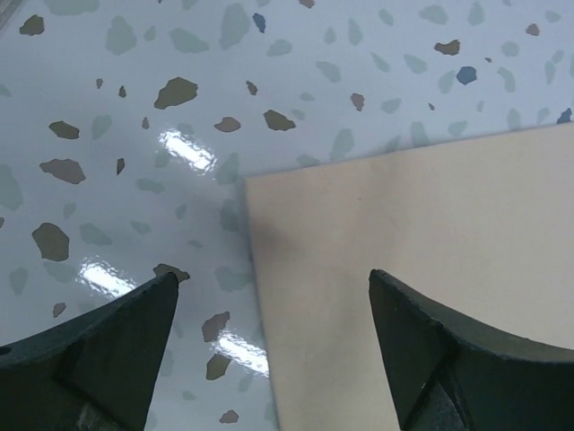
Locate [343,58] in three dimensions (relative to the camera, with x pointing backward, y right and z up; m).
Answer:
(-0.212, 0.031, 0.097)

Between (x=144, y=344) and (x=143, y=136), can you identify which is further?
(x=143, y=136)

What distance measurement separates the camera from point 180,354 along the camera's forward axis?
19.9 cm

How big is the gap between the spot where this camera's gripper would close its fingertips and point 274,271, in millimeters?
62

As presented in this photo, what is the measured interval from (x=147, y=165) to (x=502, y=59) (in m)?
0.242

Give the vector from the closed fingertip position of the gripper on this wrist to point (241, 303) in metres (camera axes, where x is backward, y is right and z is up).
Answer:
(-0.058, -0.022, -0.026)

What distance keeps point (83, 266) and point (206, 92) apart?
0.115 m

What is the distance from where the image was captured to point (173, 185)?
0.193 metres

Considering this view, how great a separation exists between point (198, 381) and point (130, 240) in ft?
0.296

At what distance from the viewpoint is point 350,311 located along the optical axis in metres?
0.222

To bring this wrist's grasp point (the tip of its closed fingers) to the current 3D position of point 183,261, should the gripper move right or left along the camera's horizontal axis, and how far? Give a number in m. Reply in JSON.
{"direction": "left", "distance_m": 0.054}

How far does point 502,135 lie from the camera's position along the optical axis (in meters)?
0.240

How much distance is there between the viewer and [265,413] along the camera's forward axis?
21.3 cm

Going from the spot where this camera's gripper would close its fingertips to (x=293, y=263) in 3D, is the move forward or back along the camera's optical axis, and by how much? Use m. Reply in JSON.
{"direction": "forward", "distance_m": 0.064}

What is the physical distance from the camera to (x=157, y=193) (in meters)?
0.192

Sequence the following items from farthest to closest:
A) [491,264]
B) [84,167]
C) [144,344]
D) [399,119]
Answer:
[491,264] > [399,119] > [84,167] > [144,344]

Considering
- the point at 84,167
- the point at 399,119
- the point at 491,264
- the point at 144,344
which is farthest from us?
the point at 491,264

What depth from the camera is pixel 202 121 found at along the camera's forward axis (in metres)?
0.195

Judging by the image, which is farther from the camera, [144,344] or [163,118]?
[163,118]

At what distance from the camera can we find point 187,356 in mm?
200

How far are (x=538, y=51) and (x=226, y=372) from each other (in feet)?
0.986

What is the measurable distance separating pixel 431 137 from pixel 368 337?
13.7 centimetres

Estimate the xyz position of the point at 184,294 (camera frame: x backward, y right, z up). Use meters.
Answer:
(-0.198, -0.062, -0.043)

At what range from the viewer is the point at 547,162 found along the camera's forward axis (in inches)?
9.83

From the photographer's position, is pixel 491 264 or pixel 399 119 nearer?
pixel 399 119

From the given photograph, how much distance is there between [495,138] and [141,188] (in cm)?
23.1

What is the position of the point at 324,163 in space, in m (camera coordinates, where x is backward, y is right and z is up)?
(-0.213, 0.019, 0.033)
